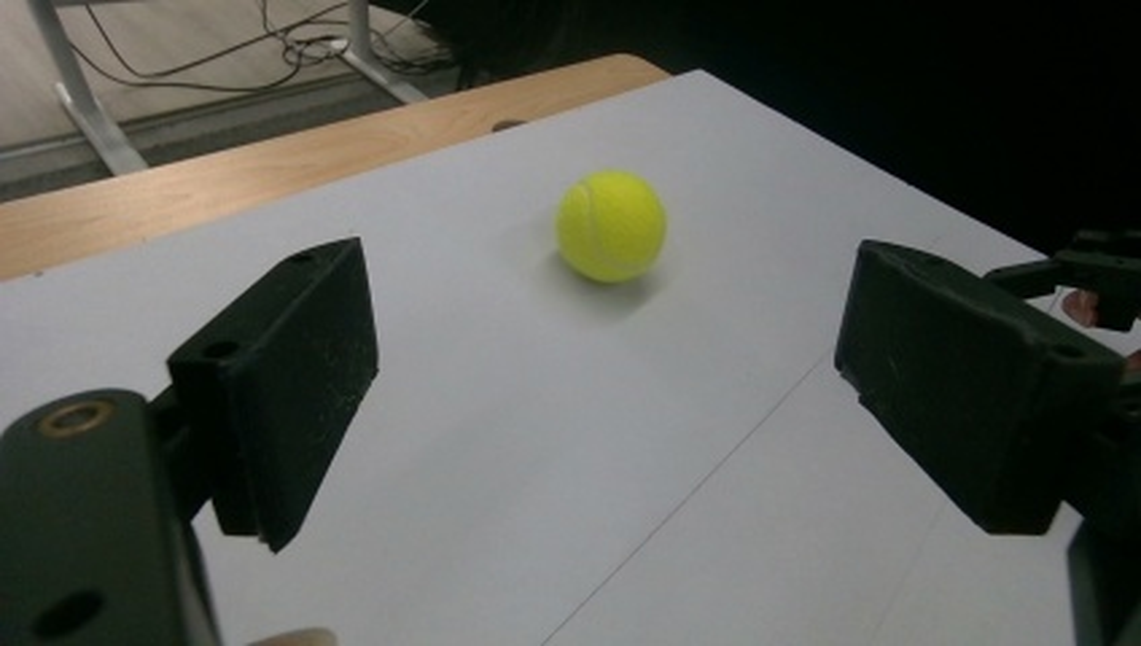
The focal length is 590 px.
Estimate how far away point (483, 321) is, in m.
0.327
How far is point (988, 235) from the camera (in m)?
0.504
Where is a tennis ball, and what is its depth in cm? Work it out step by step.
Location: (612, 222)
Endpoints: (610, 170), (610, 283)
Size in pixels = 283 − 170 = 113 px
Real size ≈ 6.5 cm
Depth = focal length × real size ÷ size in pixels = 590 × 6.5 ÷ 113 = 33.9 cm
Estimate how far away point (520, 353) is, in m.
0.316
